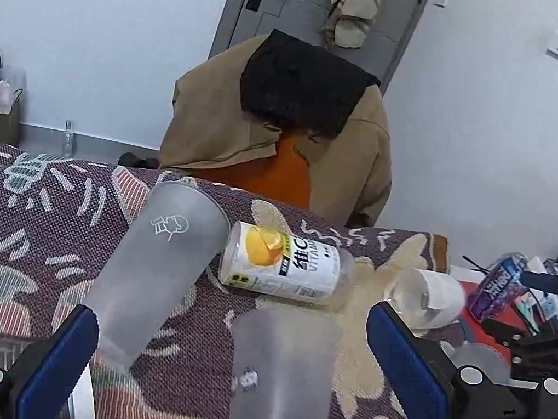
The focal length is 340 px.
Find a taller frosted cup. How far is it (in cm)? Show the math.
Location: (160, 267)
Edge pixels: (115, 249), (183, 300)
Size in pixels = √((183 - 115)² + (300 - 249)²) = 85 px
True size ≈ 6.8 cm
Depth = focal length · true size / size in pixels = 340 · 6.8 / 85 = 27.2 cm
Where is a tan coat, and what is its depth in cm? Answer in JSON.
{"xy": [213, 107], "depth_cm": 85.0}
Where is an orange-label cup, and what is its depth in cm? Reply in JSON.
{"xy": [281, 264], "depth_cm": 30.2}
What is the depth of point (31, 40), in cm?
124.7
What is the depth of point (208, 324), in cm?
29.1
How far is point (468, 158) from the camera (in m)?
1.00
